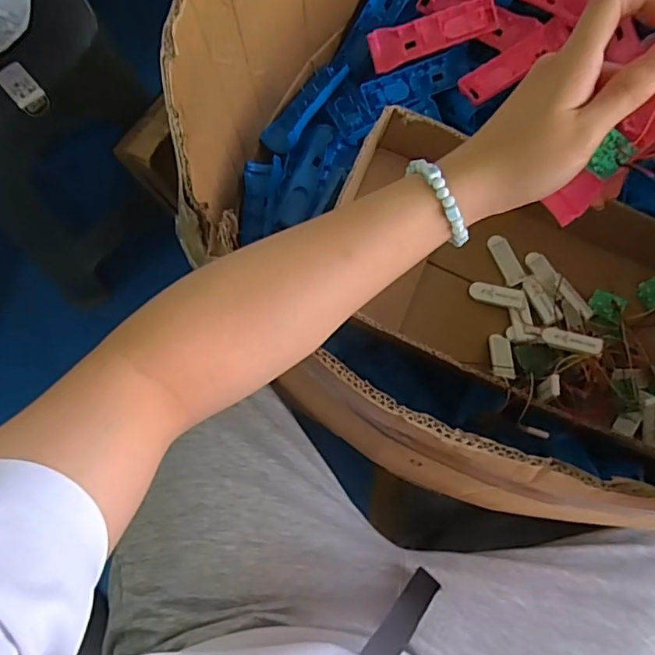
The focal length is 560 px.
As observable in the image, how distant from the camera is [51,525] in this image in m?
0.208

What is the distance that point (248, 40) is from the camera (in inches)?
22.35

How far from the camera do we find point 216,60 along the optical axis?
516 millimetres

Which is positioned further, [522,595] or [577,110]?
[522,595]

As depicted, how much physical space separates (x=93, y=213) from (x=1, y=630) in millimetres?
903

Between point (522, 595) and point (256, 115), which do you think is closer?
point (522, 595)

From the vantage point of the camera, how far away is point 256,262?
0.304 meters

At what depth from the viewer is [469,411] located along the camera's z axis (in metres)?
0.581

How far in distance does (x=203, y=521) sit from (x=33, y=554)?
0.946ft

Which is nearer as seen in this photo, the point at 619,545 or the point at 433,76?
the point at 619,545

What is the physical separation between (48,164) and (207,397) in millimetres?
730

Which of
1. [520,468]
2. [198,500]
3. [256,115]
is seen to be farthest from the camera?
[256,115]

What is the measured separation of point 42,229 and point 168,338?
0.800 m

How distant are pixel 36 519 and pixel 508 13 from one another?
0.752 metres

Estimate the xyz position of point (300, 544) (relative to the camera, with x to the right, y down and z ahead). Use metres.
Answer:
(-0.023, 0.189, 0.484)

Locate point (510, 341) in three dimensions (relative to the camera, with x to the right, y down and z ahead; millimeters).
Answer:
(192, 15, 585)

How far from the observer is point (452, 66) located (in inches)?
28.18

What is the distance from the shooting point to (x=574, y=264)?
2.129ft

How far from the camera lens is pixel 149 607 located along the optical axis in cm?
44.6

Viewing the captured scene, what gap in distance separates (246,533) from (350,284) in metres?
0.268

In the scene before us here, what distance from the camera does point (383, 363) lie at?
58.5 cm

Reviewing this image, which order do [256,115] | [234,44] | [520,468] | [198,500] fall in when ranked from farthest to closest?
[256,115], [234,44], [198,500], [520,468]

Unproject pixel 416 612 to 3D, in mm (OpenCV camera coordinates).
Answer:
(72, 232, 452)
